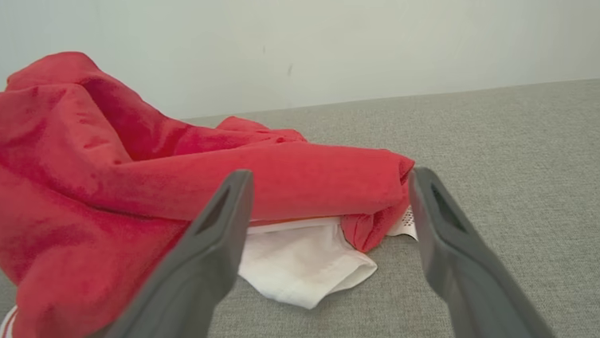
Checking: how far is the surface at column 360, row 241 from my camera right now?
23.2 cm
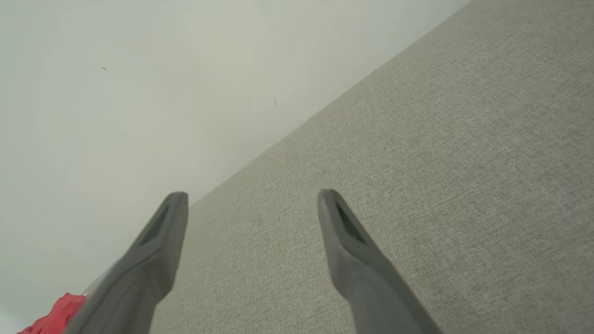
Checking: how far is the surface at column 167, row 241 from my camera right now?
8.6 cm
